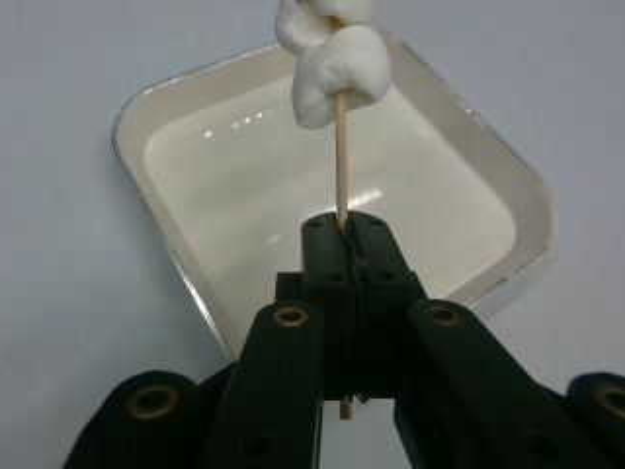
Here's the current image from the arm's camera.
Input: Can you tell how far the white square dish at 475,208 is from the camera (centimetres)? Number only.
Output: 19.7
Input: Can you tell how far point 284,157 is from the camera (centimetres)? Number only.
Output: 19.8
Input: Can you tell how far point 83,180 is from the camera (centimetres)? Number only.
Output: 18.3
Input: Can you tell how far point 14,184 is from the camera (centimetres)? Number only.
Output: 17.8
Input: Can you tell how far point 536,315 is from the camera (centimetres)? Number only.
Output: 17.8
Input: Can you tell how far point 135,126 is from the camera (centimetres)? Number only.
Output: 18.4
